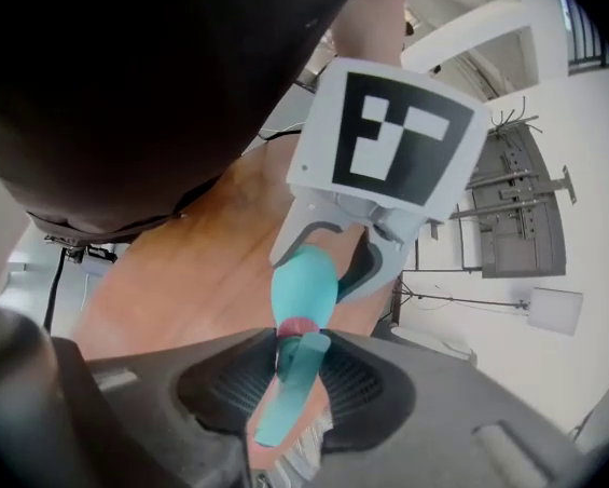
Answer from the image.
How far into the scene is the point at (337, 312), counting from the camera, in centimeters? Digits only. 41.4
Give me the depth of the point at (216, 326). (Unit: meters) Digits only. 0.251
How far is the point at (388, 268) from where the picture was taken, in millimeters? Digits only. 146
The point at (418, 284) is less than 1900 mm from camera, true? Yes
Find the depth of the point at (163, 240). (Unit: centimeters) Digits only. 21.9
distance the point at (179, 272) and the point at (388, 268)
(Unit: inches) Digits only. 11.9
